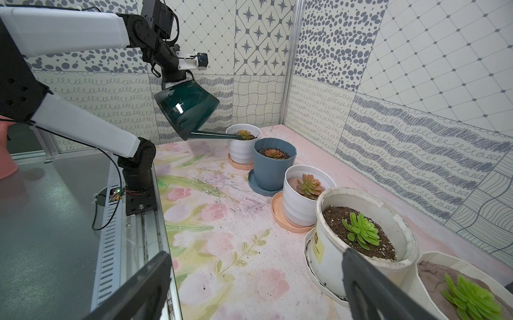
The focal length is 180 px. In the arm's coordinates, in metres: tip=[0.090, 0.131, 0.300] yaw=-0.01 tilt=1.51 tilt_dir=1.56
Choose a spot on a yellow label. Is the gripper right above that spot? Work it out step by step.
Yellow label: pixel (317, 246)
Where the gripper would land: below the picture
Error right in the picture ≈ 0.148 m
Error up in the picture ≈ 0.172 m
Picture right, in the arm's axes = (cos(yaw), sin(yaw)) = (cos(-0.01), sin(-0.01)) = (1.000, -0.010)
Picture up, in the arm's axes = (-sin(yaw), cos(yaw)) = (0.010, 1.000)
Move = error right · picture right + error up · picture up = 0.148 · (1.000, -0.010) + 0.172 · (0.010, 1.000) = (0.150, 0.171) m
New position = tip + move = (0.090, 0.131) + (0.150, 0.171) = (0.240, 0.302) m
Length of the move = √(0.150² + 0.171²) = 0.227 m
Lined up (within 0.02 m)? 0.227 ≥ 0.02, so no
